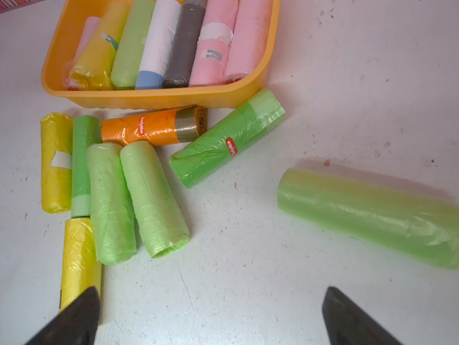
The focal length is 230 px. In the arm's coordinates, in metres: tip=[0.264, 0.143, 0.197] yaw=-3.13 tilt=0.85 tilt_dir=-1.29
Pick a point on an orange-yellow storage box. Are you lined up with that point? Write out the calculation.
Orange-yellow storage box: pixel (140, 101)
Spot straight below the gripper: (260, 273)
Gap right in the image ~ -0.142 m
Gap up in the image ~ 0.202 m
Image right, in the arm's axes = (cos(yaw), sin(yaw)) = (cos(-3.13), sin(-3.13)) = (-1.000, -0.012)
Image up, in the arm's axes = (-sin(yaw), cos(yaw)) = (0.012, -1.000)
Move = gap right * image right + gap up * image up = -0.142 * (-1.000, -0.012) + 0.202 * (0.012, -1.000) = (0.144, -0.200) m
New position = tip + move = (0.264, 0.143) + (0.144, -0.200) = (0.408, -0.057) m
Length of the move = sqrt(0.144**2 + (-0.200)**2) = 0.246 m
Lined up (within 0.02 m)? 0.246 >= 0.02, so no
